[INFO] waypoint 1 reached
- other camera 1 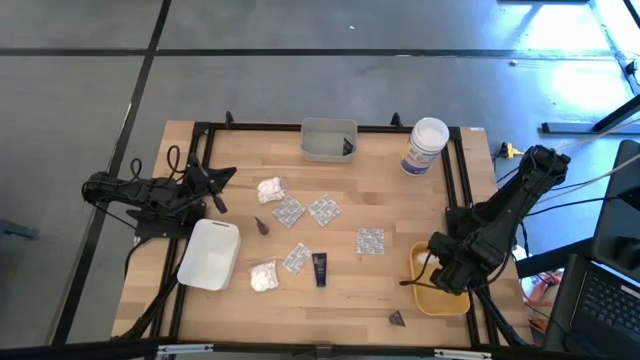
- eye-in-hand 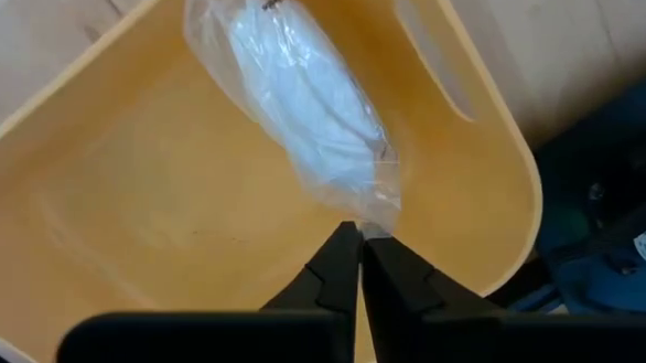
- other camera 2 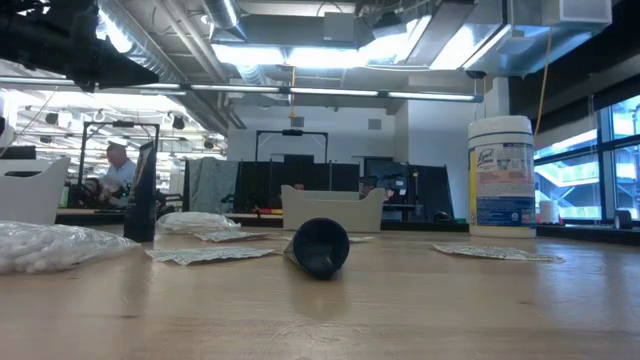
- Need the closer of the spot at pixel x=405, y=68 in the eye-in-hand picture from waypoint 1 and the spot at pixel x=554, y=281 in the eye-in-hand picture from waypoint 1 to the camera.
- Comparing how far the spot at pixel x=405, y=68 in the eye-in-hand picture from waypoint 1 and the spot at pixel x=554, y=281 in the eye-in-hand picture from waypoint 1 are from the camera, the nearer is the spot at pixel x=405, y=68 in the eye-in-hand picture from waypoint 1.
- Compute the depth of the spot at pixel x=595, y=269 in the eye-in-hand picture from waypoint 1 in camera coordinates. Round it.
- The spot at pixel x=595, y=269 in the eye-in-hand picture from waypoint 1 has a depth from the camera of 18 cm.
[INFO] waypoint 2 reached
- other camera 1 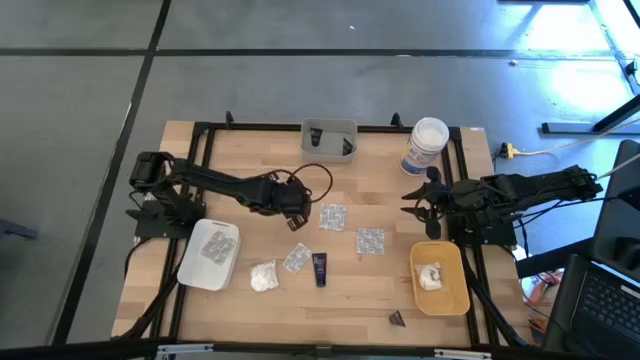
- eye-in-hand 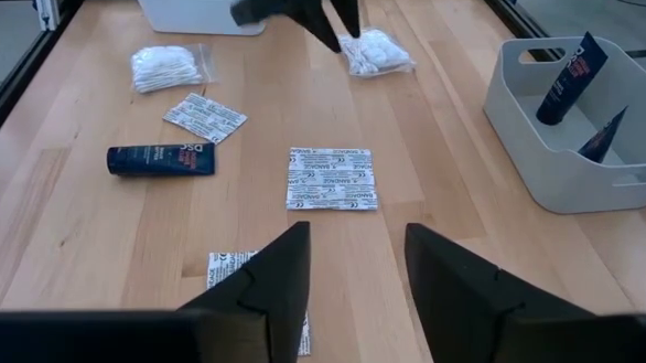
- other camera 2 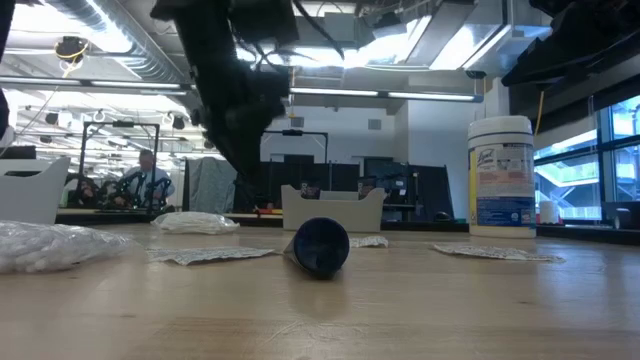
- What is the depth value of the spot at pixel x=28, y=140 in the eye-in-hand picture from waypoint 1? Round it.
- The distance from the camera to the spot at pixel x=28, y=140 in the eye-in-hand picture from waypoint 1 is 14 cm.
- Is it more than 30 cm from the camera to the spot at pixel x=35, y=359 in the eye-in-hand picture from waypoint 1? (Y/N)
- N
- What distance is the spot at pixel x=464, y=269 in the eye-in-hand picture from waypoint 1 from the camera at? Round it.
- The camera is separated from the spot at pixel x=464, y=269 in the eye-in-hand picture from waypoint 1 by 13 cm.
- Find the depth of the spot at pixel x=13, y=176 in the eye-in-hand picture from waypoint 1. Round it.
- Measured from the camera, the spot at pixel x=13, y=176 in the eye-in-hand picture from waypoint 1 is 16 cm away.
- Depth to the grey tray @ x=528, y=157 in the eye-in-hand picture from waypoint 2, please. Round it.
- The estimated depth of the grey tray @ x=528, y=157 in the eye-in-hand picture from waypoint 2 from the camera is 36 cm.
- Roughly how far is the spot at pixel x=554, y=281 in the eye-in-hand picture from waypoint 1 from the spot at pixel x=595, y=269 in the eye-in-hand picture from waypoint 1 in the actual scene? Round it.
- A straight line from the spot at pixel x=554, y=281 in the eye-in-hand picture from waypoint 1 to the spot at pixel x=595, y=269 in the eye-in-hand picture from waypoint 1 would be 2 cm long.
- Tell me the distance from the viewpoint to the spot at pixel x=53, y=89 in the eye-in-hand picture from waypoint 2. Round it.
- From where the picture was taken, the spot at pixel x=53, y=89 in the eye-in-hand picture from waypoint 2 is about 47 cm away.
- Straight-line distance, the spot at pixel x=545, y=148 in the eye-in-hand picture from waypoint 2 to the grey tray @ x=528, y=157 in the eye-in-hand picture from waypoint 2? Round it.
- The distance separating the spot at pixel x=545, y=148 in the eye-in-hand picture from waypoint 2 and the grey tray @ x=528, y=157 in the eye-in-hand picture from waypoint 2 is roughly 3 cm.
